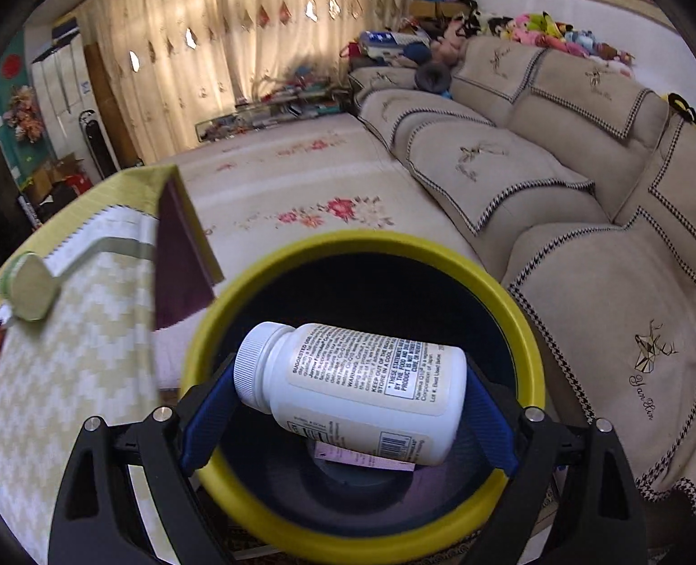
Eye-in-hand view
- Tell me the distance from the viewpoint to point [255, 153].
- Approx. 1.519 m.
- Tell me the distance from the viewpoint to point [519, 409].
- Approx. 0.069 m.
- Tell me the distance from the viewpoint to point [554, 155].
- Approx. 0.823 m.
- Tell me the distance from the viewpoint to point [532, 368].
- Approx. 0.139 m.
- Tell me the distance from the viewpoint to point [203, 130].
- Approx. 1.906 m.
